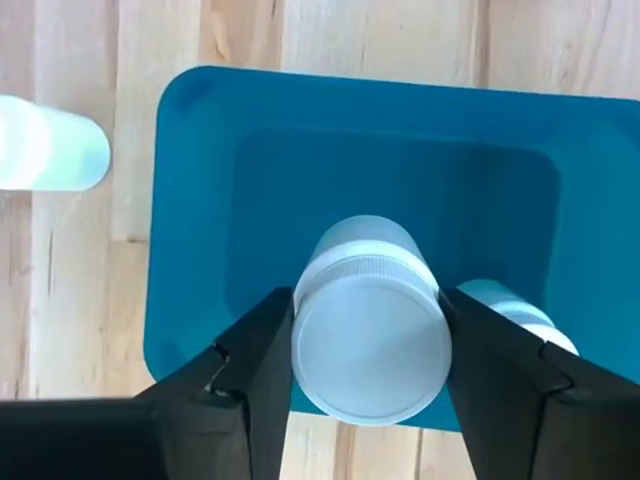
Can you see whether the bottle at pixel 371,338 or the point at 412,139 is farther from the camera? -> The point at 412,139.
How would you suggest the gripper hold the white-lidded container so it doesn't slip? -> Keep a firm but gentle grip on both sides of it, without squeezing too hard.
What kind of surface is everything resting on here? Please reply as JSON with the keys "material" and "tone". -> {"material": "wood", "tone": "light"}
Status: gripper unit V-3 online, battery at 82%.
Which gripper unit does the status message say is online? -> Unit V-3
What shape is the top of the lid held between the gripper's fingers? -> The top of the lid is round.
